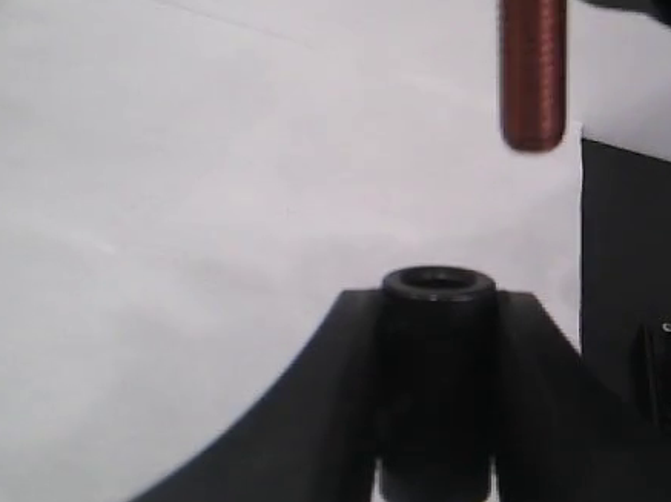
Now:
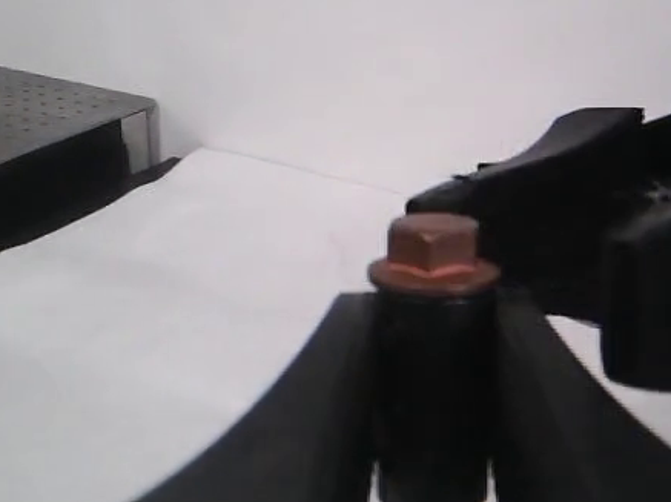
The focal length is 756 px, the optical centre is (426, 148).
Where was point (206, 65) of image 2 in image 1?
out of view
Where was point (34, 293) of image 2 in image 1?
out of view
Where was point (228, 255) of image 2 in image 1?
[78, 87]
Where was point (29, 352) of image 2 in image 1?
out of view
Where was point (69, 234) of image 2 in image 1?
out of view
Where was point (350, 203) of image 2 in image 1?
[219, 41]
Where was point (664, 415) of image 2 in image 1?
[523, 256]
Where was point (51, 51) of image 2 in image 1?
out of view
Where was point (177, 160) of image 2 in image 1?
out of view
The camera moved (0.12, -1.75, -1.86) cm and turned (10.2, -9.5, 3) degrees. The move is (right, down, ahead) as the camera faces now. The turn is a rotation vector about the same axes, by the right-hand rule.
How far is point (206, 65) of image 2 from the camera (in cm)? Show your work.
In image 1: out of view, so can't triangulate
Estimated depth ≈ 77.8 cm
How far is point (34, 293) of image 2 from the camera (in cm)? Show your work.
In image 1: out of view, so can't triangulate
Estimated depth ≈ 58.6 cm
